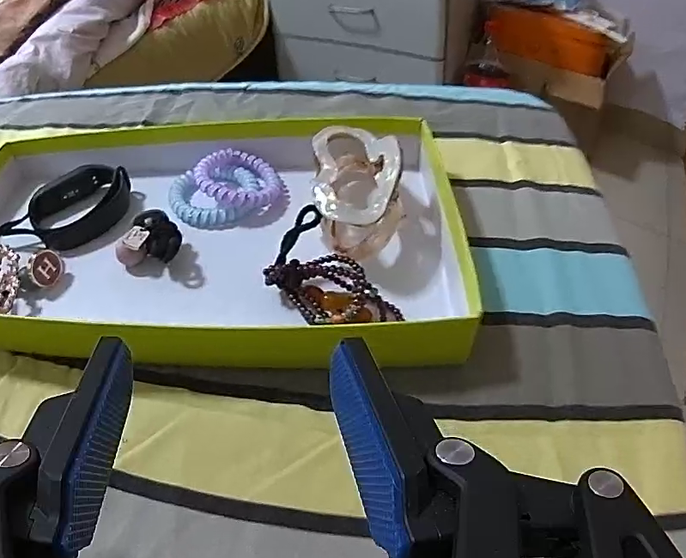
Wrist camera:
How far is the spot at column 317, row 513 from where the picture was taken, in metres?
0.18 m
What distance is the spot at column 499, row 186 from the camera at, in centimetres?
31 cm
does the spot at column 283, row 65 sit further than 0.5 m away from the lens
yep
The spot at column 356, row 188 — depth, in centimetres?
25 cm
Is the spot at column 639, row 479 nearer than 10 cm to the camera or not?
nope
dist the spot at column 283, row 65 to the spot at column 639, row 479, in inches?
43 in
